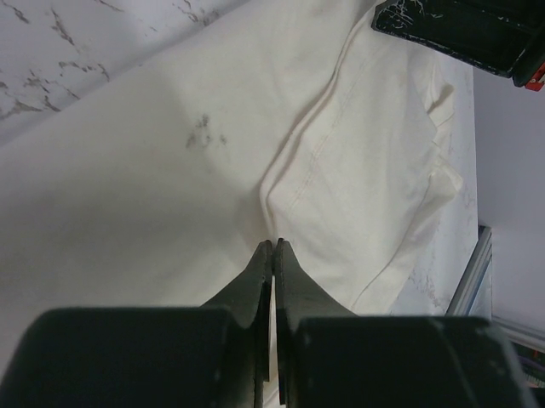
Do you know how far the fingertips are from the cloth located at (292, 123) in inches? Digits only. -> 3
